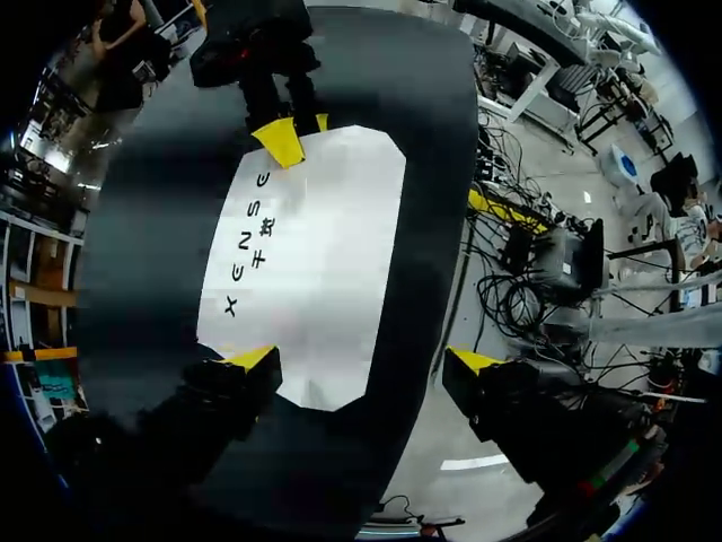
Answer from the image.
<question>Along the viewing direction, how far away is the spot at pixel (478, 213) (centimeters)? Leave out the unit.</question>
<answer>96.6</answer>
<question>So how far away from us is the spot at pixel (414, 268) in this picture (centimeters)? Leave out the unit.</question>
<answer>23.4</answer>
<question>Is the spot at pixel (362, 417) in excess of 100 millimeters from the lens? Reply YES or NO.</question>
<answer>YES</answer>
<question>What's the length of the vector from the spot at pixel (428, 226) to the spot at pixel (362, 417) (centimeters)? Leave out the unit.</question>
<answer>21.2</answer>
